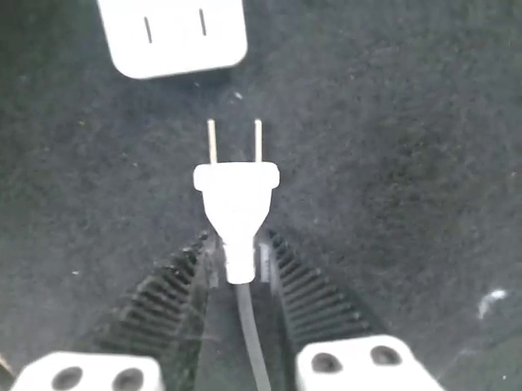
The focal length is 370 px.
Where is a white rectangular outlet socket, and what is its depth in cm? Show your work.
Pixel: (158, 38)
Edge pixels: (107, 39), (246, 39)
Span in pixels = 246 − 107 = 139 px
Real span ≈ 3.2 cm
Depth = focal length × real span ÷ span in pixels = 370 × 3.2 ÷ 139 = 8.5 cm
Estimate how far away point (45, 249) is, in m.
0.116
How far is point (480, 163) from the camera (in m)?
0.126
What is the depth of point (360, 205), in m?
0.125
